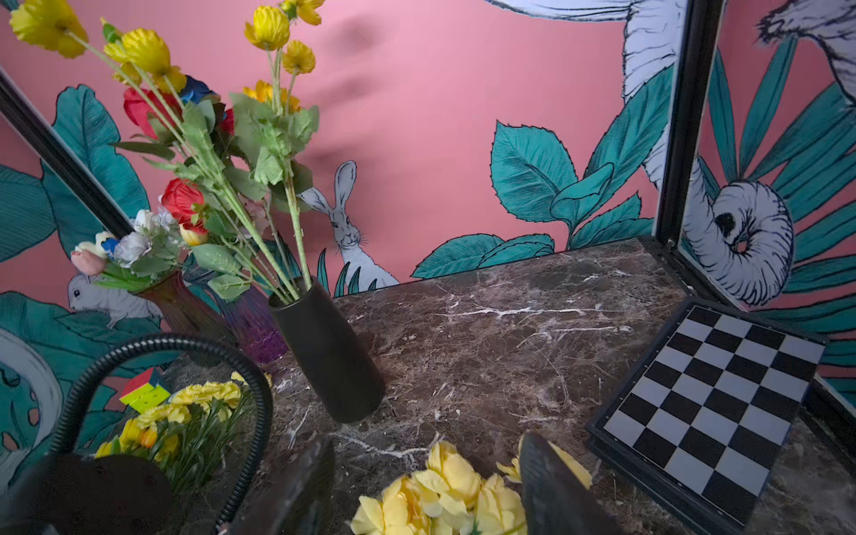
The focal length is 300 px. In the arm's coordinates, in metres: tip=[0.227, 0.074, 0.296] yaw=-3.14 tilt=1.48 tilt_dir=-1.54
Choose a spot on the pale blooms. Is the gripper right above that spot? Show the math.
Pale blooms: pixel (445, 491)
Spot straight below the gripper: below the picture
Error right in the picture ≈ -0.040 m
Error up in the picture ≈ 0.073 m
Picture right, in the arm's axes = (cos(yaw), sin(yaw)) = (cos(-3.14), sin(-3.14)) = (-1.000, -0.002)
Picture up, in the arm's axes = (-sin(yaw), cos(yaw)) = (0.002, -1.000)
Move = error right × picture right + error up × picture up = -0.040 × (-1.000, -0.002) + 0.073 × (0.002, -1.000) = (0.040, -0.073) m
New position = tip + move = (0.227, 0.074) + (0.040, -0.073) = (0.267, 0.001) m
Length of the move = √(0.040² + (-0.073)²) = 0.083 m
Lined up (within 0.02 m)? 0.083 ≥ 0.02, so no
